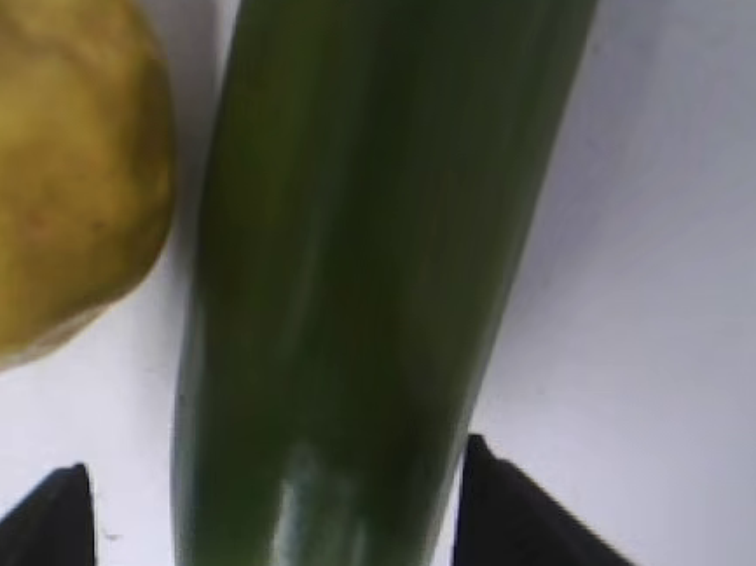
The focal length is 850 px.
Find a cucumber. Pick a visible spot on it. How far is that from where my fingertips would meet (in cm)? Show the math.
Where the fingertips would meet: at (275, 514), depth ≈ 12.1 cm
Cucumber: at (393, 96), depth ≈ 10.7 cm
Ahead = object depth - fingertip depth = 10.7 - 12.1 = -1.4 cm
Right of the fingertips ≈ 1.5 cm
Down from the fingertips ≈ -5.5 cm
Straight-line distance = sqrt(ahead^2 + right^2 + down^2) = sqrt((-1.4)^2 + 1.5^2 + (-5.5)^2) = 5.9 cm
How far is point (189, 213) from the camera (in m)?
0.150
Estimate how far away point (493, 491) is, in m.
0.104
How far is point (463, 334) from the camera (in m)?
0.120
